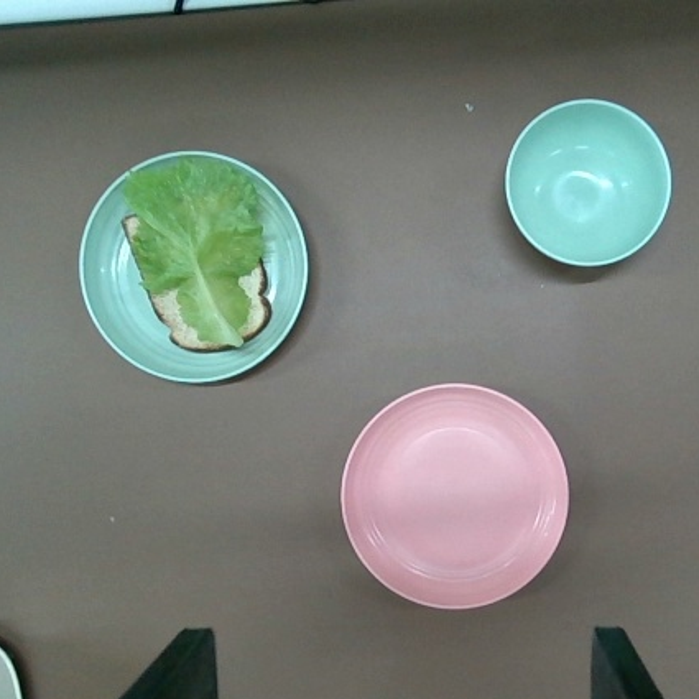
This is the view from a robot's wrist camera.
- viewer distance to the pink plate at <453, 481>: 58cm
